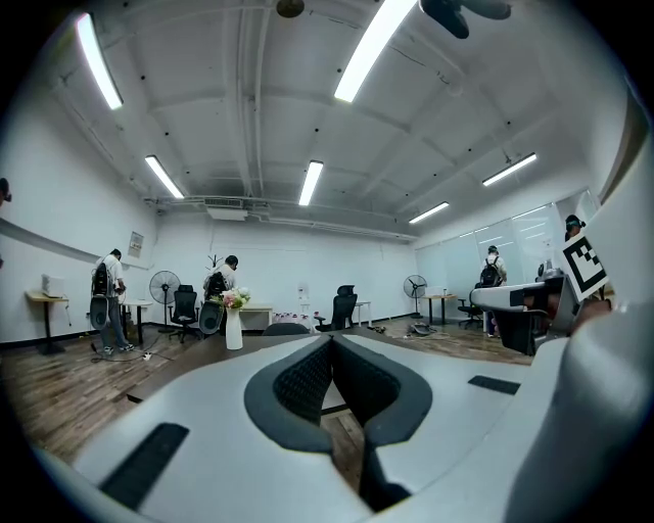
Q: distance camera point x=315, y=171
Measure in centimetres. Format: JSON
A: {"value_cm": 203.2}
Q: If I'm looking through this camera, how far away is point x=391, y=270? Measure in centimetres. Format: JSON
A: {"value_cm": 464.0}
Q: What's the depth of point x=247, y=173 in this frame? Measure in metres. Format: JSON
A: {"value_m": 2.477}
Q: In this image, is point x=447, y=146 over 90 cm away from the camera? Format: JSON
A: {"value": true}
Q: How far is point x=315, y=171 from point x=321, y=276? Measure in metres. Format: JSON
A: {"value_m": 2.506}
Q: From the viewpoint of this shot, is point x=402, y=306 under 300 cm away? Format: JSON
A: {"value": false}
